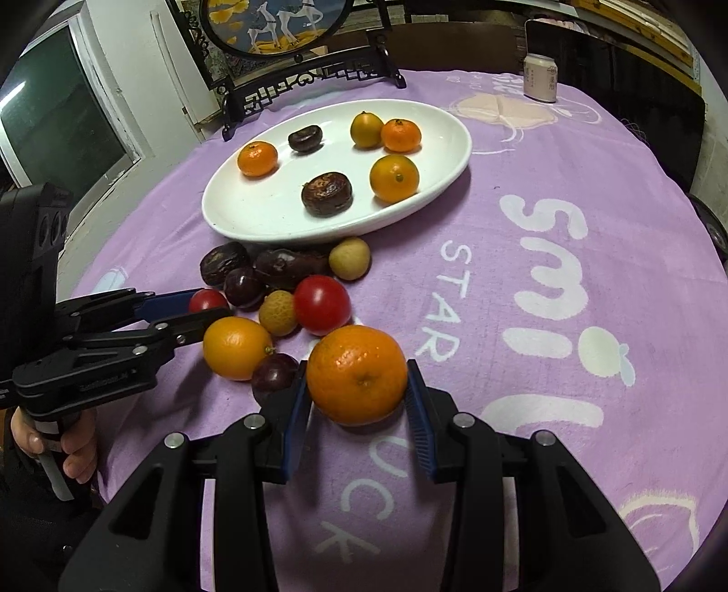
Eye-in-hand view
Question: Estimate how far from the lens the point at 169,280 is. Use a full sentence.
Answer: The camera sees the point at 169,280 at a depth of 21.7cm.

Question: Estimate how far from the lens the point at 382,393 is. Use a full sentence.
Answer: The camera sees the point at 382,393 at a depth of 9.6cm.

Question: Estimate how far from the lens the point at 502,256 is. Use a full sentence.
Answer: The camera sees the point at 502,256 at a depth of 16.0cm.

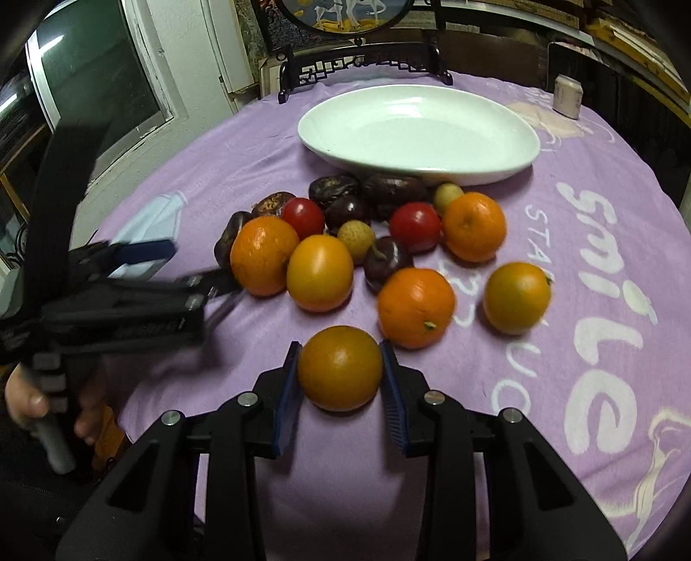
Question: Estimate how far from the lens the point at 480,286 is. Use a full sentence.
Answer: The camera sees the point at 480,286 at a depth of 13.9cm.

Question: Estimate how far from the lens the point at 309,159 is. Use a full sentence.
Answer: The camera sees the point at 309,159 at a depth of 25.6cm.

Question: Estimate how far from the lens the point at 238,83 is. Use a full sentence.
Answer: The camera sees the point at 238,83 at a depth of 111.6cm.

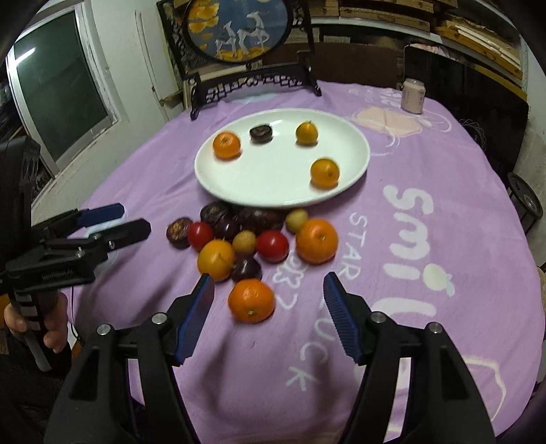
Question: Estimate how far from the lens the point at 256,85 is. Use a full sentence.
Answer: The camera sees the point at 256,85 at a depth of 54.6cm.

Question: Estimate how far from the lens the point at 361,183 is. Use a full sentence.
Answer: The camera sees the point at 361,183 at a depth of 25.9cm.

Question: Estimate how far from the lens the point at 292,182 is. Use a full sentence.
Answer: The camera sees the point at 292,182 at a depth of 26.8cm.

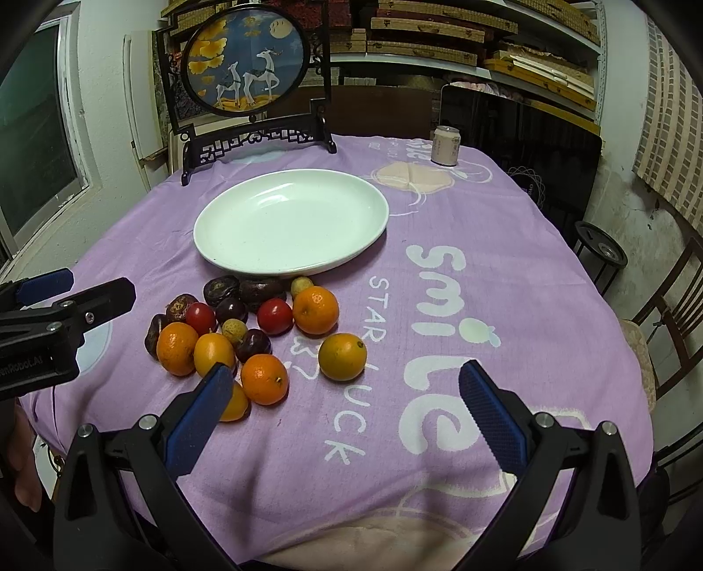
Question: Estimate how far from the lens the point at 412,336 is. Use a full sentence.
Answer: The camera sees the point at 412,336 at a depth of 23.2cm.

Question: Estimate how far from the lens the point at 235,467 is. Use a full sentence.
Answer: The camera sees the point at 235,467 at a depth of 14.6cm.

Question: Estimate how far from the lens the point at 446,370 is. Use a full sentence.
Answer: The camera sees the point at 446,370 at a depth of 20.5cm.

